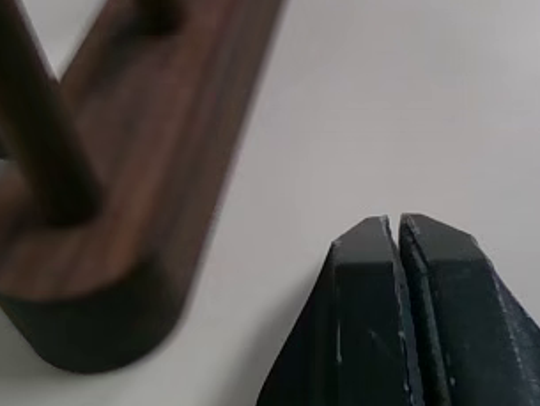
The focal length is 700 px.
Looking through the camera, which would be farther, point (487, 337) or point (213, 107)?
point (213, 107)

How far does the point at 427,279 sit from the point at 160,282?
38 mm

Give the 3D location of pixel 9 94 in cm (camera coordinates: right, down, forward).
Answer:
(-2.9, -1.2, 8.0)

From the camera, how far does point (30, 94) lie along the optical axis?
0.08 meters

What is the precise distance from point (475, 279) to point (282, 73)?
0.260 ft

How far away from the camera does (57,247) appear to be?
91mm

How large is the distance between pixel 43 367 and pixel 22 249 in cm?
2.2

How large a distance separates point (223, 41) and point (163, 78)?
0.043ft

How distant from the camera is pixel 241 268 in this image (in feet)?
0.37

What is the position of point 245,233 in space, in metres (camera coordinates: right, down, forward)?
(-0.004, 0.005, 0.118)

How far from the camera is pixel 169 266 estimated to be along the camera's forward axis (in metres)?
0.10

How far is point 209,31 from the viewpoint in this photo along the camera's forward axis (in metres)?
0.12

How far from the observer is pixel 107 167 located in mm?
99

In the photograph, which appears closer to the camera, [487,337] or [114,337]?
[487,337]

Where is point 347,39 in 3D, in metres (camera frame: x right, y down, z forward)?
(0.017, -0.035, 0.148)

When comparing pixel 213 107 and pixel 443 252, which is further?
pixel 213 107

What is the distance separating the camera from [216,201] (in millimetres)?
119

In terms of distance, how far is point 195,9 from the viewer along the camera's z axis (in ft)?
0.39

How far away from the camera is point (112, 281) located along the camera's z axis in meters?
0.09

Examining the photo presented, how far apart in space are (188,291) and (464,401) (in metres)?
0.06
